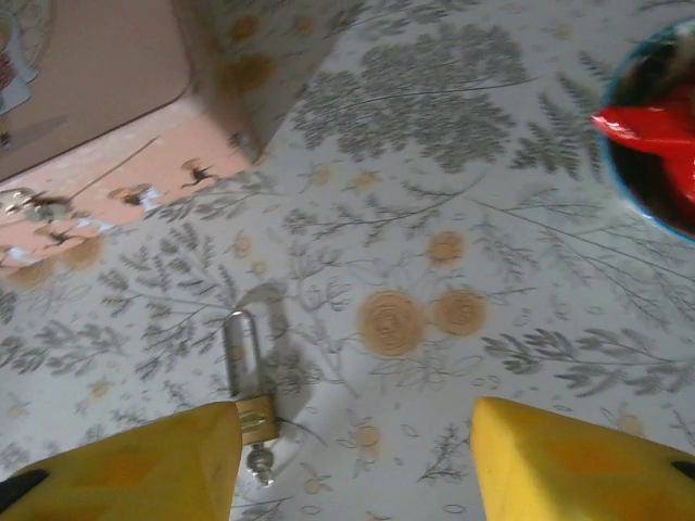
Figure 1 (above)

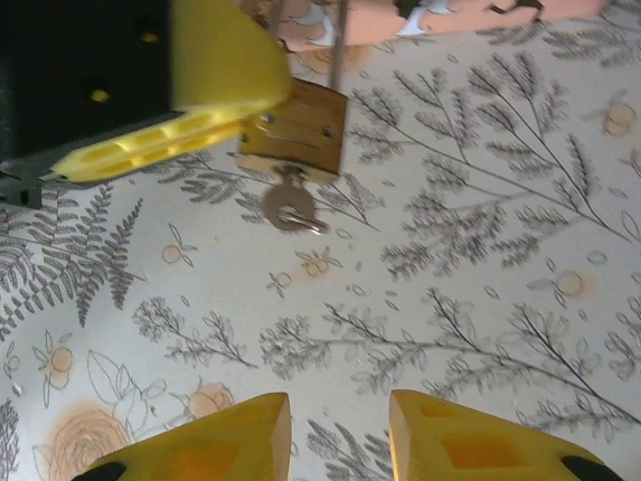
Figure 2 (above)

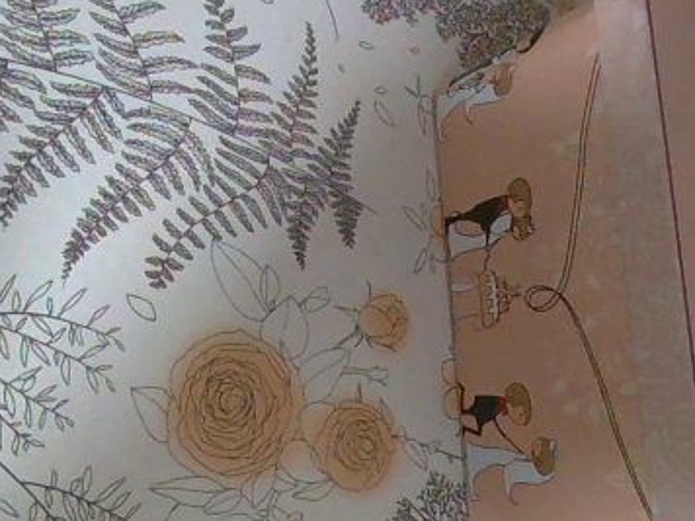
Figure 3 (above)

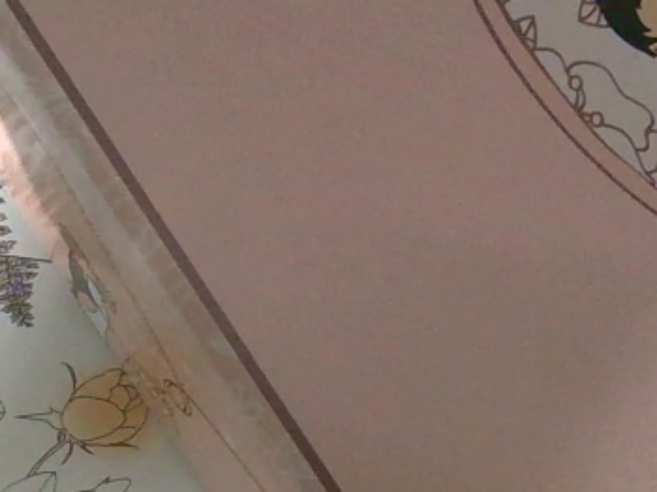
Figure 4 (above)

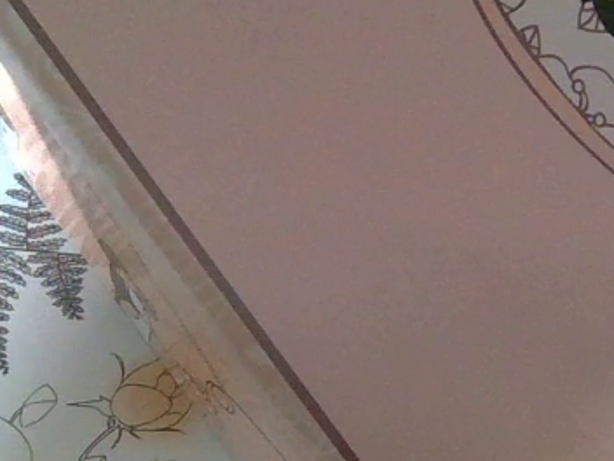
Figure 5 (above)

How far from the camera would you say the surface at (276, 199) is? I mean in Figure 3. Roughly 224mm from the viewpoint.
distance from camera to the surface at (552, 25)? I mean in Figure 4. Close to 112mm.
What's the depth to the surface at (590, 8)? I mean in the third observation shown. Its depth is about 217mm.
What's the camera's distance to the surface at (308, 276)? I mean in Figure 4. It's about 89mm away.
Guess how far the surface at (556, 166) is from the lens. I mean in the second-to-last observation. The camera is 105mm from the surface at (556, 166).
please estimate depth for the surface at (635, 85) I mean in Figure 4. The depth is 115mm.
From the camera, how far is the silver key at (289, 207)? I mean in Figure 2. That's 123mm.
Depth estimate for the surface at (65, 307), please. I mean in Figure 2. About 197mm from the camera.
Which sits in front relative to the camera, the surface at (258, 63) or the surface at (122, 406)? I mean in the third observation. The surface at (122, 406) is closer.
